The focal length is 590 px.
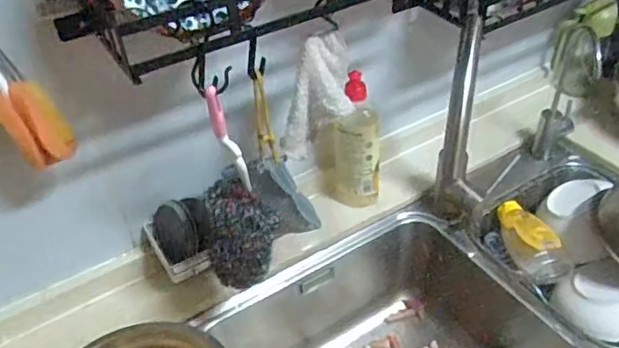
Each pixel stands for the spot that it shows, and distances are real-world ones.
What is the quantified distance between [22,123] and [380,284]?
642 mm

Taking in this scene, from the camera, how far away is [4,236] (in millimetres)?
754

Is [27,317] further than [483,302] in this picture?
No

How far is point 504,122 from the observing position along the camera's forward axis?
1057 mm

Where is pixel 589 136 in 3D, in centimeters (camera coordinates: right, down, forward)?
(47.1, -6.3, 96.7)

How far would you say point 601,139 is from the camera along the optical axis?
3.130 feet

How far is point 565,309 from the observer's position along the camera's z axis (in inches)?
32.04

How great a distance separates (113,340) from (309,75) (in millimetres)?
369

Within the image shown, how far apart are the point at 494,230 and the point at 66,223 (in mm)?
630

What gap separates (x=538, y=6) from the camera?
79.7 centimetres

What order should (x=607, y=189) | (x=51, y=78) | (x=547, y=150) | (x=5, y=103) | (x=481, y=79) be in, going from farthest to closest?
(x=481, y=79) > (x=547, y=150) > (x=607, y=189) > (x=51, y=78) > (x=5, y=103)

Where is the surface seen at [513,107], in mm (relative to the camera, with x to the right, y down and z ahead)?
(372, -121, 1055)

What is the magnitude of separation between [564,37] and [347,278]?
59.0cm

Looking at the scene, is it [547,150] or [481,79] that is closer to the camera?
[547,150]

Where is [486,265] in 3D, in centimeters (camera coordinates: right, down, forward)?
(25.7, 13.3, 83.8)

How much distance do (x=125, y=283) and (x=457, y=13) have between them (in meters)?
0.57

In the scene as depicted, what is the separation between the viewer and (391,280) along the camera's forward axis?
991 millimetres

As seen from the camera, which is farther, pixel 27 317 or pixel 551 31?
pixel 551 31

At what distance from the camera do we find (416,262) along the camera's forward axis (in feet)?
3.11

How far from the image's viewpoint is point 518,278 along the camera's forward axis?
80.6cm

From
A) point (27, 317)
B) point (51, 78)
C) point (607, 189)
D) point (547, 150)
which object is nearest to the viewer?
point (51, 78)

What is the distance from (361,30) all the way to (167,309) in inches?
18.84

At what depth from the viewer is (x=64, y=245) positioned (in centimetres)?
79.1
